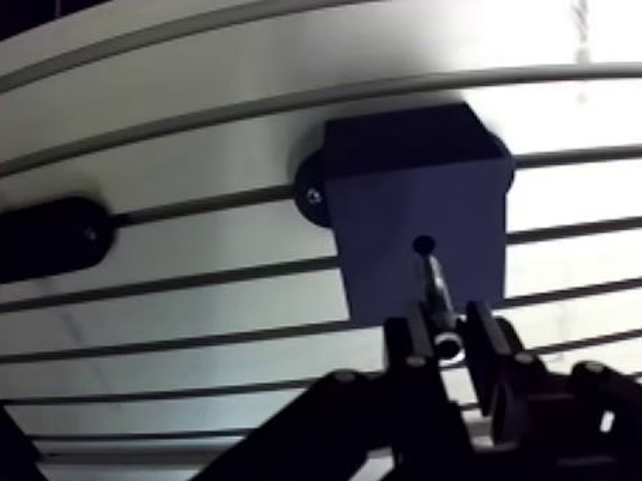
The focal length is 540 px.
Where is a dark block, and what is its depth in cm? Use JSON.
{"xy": [416, 167], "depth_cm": 21.2}
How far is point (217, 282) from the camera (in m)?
0.330
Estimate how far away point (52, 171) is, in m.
0.279
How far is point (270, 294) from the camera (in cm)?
33.5
